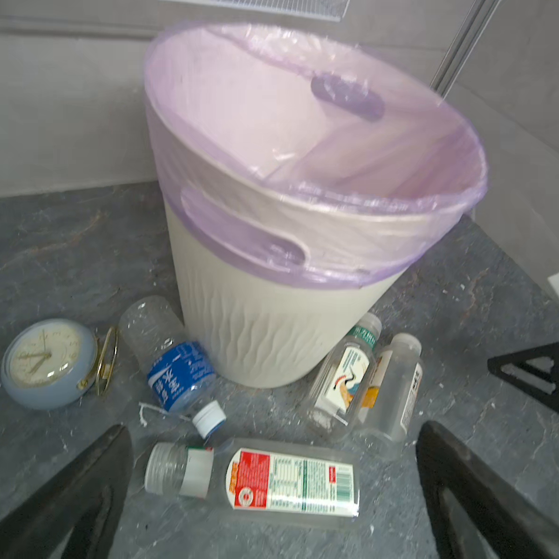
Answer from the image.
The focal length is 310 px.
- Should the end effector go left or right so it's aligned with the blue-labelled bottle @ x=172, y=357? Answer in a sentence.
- In this image, the blue-labelled bottle @ x=172, y=357 sits on the gripper's left.
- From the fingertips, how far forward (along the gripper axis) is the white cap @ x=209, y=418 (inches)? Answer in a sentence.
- The remaining forward travel before the fingers are even with the white cap @ x=209, y=418 is 6.5 in.
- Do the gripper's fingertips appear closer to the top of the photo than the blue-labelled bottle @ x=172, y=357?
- No.
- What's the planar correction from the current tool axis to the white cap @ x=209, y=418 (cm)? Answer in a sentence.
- The gripper should go 6.7 cm to the left and 19.3 cm down.
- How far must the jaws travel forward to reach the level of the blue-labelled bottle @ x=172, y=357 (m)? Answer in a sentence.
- The gripper's remaining advance to be level with the blue-labelled bottle @ x=172, y=357 is 0.199 m.
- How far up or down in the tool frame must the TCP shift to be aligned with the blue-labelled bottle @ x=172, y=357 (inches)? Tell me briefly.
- Move the gripper 5.8 in down.
